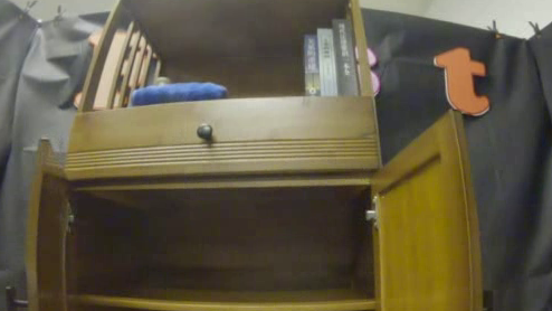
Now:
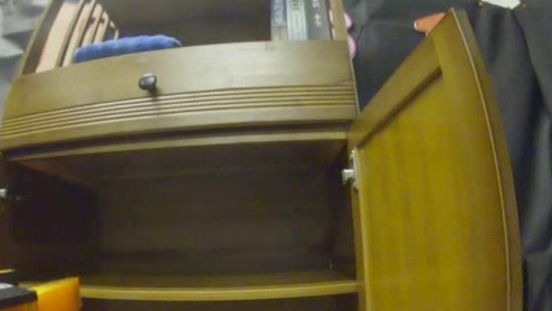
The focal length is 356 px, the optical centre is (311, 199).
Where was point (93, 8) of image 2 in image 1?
[138, 40]
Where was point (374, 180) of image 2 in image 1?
[391, 224]
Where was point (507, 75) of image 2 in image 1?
[520, 108]
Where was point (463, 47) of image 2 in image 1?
[454, 137]
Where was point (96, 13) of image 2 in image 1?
[141, 45]
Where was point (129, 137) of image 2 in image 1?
[187, 176]
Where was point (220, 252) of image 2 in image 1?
[255, 270]
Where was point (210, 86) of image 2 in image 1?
[256, 137]
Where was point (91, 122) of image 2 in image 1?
[153, 162]
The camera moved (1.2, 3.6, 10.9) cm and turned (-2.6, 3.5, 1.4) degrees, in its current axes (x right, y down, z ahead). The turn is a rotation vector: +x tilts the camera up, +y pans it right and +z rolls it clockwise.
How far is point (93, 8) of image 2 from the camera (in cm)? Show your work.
In image 1: (138, 40)
Lens distortion: too large to triangulate
Estimated depth ≈ 70.3 cm
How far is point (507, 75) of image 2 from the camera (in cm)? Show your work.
In image 1: (520, 108)
Lens distortion: too large to triangulate
Estimated depth ≈ 105.6 cm
